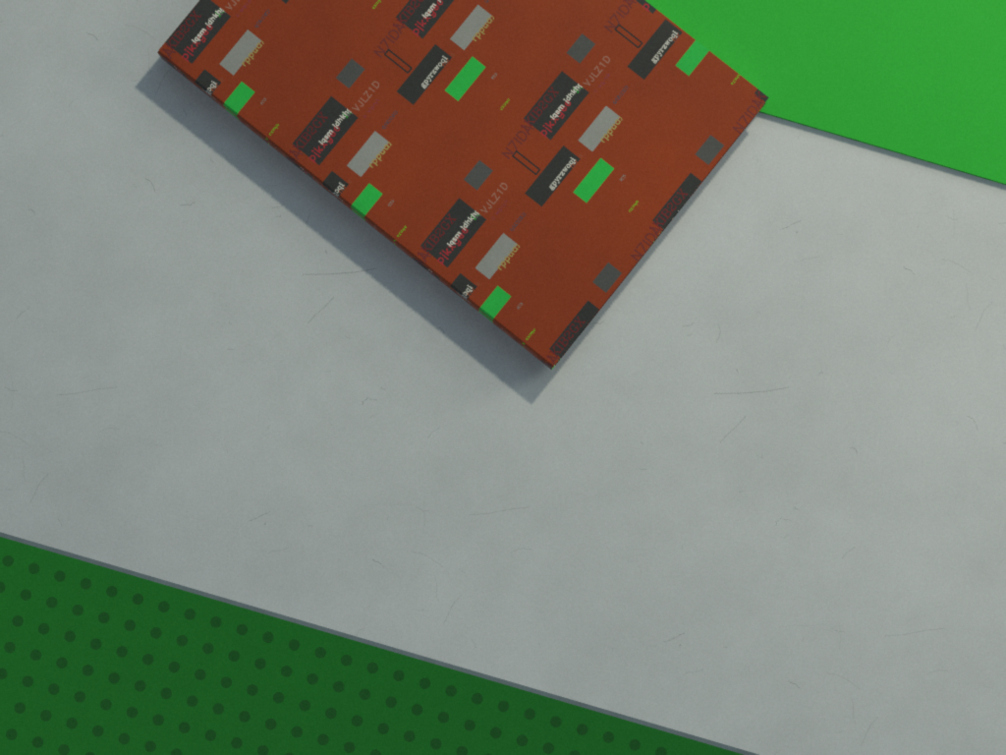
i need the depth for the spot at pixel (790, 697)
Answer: 92.3 cm.
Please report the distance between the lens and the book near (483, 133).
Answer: 92.7 cm.
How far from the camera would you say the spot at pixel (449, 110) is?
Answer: 92.7 cm.
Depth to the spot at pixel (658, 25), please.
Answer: 93.0 cm.
